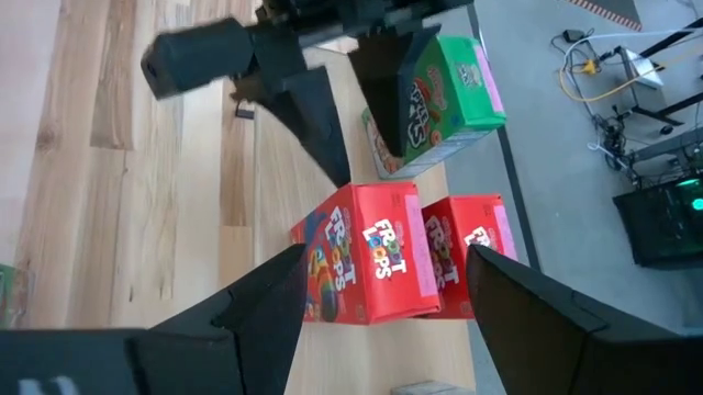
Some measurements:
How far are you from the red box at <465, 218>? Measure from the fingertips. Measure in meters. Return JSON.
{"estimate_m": 0.116}

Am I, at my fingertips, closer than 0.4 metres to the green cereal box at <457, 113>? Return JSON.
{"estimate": true}

